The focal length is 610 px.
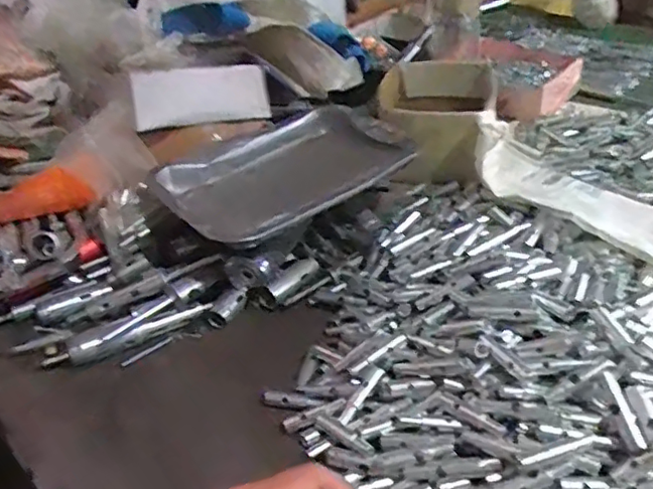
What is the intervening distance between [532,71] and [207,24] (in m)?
0.520

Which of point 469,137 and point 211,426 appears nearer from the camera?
point 211,426

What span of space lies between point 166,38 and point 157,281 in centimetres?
28.3

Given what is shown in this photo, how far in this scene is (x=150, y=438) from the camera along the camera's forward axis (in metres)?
0.560

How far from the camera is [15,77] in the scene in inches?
23.23

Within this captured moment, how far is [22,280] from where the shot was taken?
55.8cm

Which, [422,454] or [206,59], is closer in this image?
[422,454]

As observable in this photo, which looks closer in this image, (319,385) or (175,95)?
(319,385)

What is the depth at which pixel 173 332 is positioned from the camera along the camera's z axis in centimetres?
56.6

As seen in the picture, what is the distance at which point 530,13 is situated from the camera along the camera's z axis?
1288 millimetres

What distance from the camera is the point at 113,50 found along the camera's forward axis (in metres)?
0.663

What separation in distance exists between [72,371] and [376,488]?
0.924 ft

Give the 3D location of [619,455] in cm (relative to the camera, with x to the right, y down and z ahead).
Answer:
(19.0, 13.7, 39.7)

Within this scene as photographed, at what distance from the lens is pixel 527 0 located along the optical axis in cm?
148.0

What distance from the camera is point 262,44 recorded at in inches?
28.35

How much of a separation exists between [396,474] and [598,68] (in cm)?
94.3

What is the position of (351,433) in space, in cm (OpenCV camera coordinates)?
(1.8, 13.8, 44.7)

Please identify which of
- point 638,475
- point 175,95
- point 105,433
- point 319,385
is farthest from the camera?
point 175,95

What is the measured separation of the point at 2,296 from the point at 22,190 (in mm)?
99

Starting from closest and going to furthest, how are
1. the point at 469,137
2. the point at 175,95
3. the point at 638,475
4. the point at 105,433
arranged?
1. the point at 638,475
2. the point at 105,433
3. the point at 175,95
4. the point at 469,137

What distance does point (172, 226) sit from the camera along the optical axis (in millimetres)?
617

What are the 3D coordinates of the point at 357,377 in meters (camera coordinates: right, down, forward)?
(0.024, 0.105, 0.481)

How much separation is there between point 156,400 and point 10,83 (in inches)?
13.39
